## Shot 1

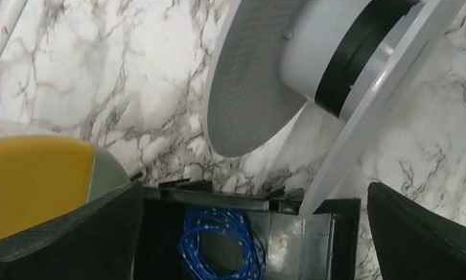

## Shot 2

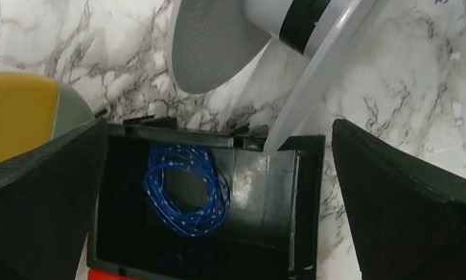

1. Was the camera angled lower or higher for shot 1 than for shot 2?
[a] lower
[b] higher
b
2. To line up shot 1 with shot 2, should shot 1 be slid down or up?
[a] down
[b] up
b
